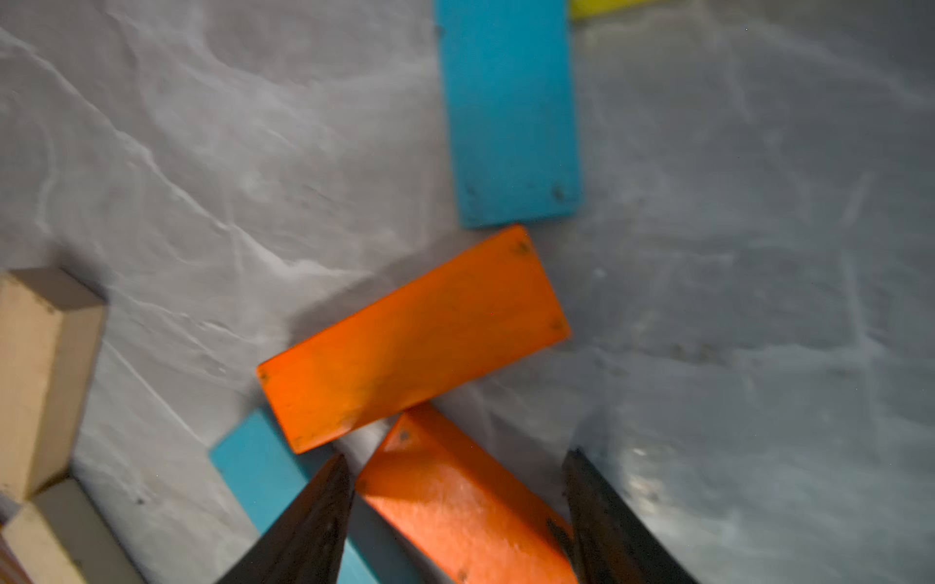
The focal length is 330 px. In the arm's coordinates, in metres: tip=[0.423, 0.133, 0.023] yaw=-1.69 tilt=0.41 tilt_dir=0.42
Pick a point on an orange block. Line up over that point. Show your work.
Orange block: pixel (455, 505)
Going straight down, the gripper lands at: (459, 472)
Gap right in the image ≈ -0.001 m
Gap up in the image ≈ -0.004 m
Image right, in the arm's axes = (cos(yaw), sin(yaw)) = (cos(-1.69), sin(-1.69)) = (-0.119, -0.993)
Image up, in the arm's axes = (-sin(yaw), cos(yaw)) = (0.993, -0.119)
Move = gap right × image right + gap up × image up = -0.001 × (-0.119, -0.993) + (-0.004) × (0.993, -0.119) = (-0.004, 0.001) m
Goal = tip + move = (0.423, 0.133) + (-0.004, 0.001) = (0.419, 0.134) m
Distance to move = √((-0.004)² + 0.001²) = 0.004 m
Lined up before the move (within 0.02 m)? 0.004 < 0.02, so yes
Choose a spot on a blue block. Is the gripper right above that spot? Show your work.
Blue block: pixel (252, 465)
Going straight down, the gripper lands at: (459, 472)
Gap right in the image ≈ -0.069 m
Gap up in the image ≈ -0.006 m (measured parallel to the ground, though from here the point appears above the landing spot)
Image right, in the arm's axes = (cos(yaw), sin(yaw)) = (cos(-1.69), sin(-1.69)) = (-0.119, -0.993)
Image up, in the arm's axes = (-sin(yaw), cos(yaw)) = (0.993, -0.119)
Move = gap right × image right + gap up × image up = -0.069 × (-0.119, -0.993) + (-0.006) × (0.993, -0.119) = (0.002, 0.069) m
Goal = tip + move = (0.423, 0.133) + (0.002, 0.069) = (0.425, 0.202) m
Distance to move = √(0.002² + 0.069²) = 0.069 m
Lined up (within 0.02 m)? 0.069 ≥ 0.02, so no
